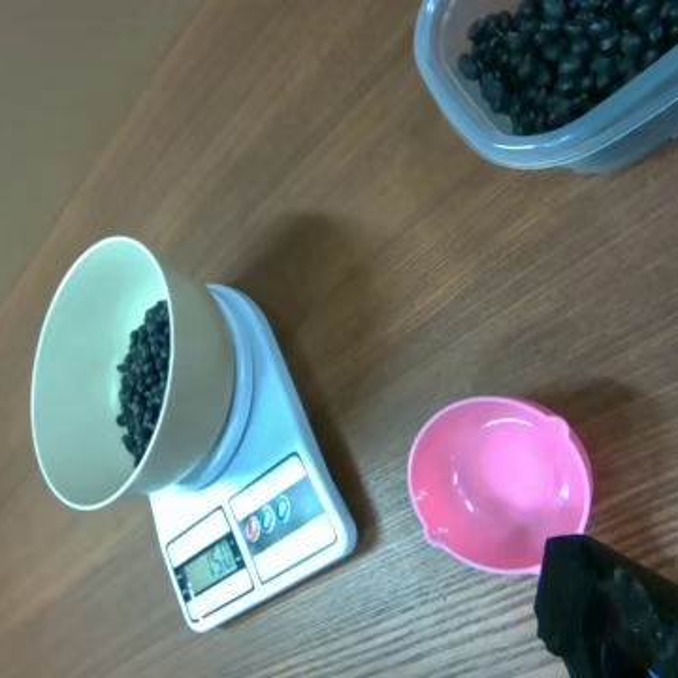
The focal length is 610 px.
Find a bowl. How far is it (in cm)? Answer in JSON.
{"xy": [119, 281], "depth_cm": 41.9}
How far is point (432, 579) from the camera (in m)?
0.30
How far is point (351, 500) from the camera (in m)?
0.34
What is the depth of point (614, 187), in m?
0.27
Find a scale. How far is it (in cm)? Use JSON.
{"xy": [253, 518], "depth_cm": 36.9}
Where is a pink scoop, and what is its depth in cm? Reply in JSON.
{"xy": [500, 464], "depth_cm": 27.3}
